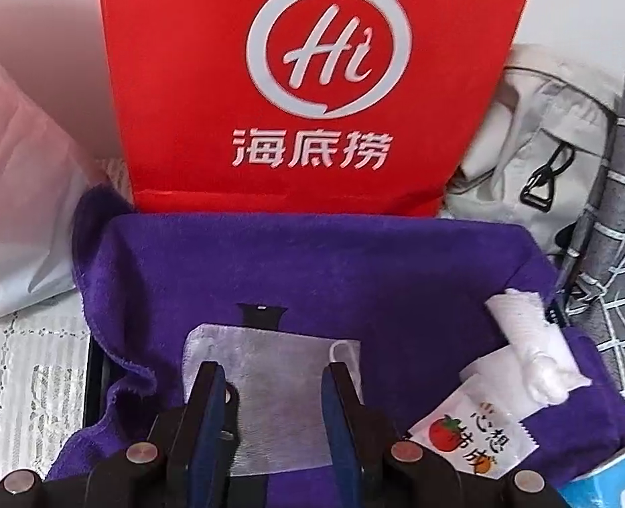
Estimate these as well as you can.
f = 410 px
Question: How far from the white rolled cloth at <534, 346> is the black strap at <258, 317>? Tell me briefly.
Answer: 183 millimeters

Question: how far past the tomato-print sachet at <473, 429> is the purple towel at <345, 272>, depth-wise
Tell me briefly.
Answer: The gap is 73 millimeters.

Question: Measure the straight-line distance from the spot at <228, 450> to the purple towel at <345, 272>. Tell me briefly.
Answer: Around 148 millimeters, point to point.

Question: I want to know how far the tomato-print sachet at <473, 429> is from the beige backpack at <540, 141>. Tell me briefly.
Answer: I get 227 millimeters.

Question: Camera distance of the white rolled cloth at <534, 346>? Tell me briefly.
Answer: Maybe 235 millimeters.

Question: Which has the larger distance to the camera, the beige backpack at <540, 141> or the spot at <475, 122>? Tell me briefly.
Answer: The beige backpack at <540, 141> sits farther back.

